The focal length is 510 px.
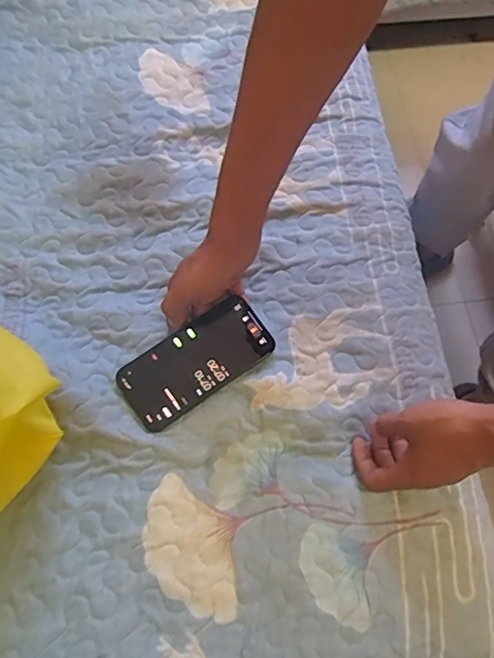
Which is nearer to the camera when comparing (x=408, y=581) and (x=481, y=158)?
(x=408, y=581)

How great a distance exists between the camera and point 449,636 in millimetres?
447

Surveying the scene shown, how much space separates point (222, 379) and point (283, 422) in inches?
2.97

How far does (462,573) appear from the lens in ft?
1.524

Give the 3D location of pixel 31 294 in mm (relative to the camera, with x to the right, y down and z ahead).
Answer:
(-238, -38, 565)

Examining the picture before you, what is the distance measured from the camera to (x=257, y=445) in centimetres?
51.7

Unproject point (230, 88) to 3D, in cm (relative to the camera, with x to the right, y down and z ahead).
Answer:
(-2.1, -31.7, 67.4)

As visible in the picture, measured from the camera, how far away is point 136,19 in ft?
2.340

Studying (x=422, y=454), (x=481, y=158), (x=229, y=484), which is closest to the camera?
(x=422, y=454)

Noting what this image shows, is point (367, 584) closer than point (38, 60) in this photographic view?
Yes

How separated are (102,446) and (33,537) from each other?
0.100m

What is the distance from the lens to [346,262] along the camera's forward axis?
22.81 inches

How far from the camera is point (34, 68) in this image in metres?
0.682

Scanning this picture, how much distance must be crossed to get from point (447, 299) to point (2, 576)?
2.882 ft

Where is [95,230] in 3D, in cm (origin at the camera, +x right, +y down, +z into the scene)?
(-17.6, -11.4, 59.3)

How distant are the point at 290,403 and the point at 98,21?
23.49 inches

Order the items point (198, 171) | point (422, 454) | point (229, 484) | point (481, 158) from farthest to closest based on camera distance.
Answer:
1. point (198, 171)
2. point (481, 158)
3. point (229, 484)
4. point (422, 454)

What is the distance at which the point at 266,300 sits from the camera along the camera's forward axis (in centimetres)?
57.3

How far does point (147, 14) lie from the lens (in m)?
0.716

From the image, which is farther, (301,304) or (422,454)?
(301,304)

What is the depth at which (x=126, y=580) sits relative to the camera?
17.98 inches

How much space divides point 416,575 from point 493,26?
125.3 centimetres

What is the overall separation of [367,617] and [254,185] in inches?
15.31
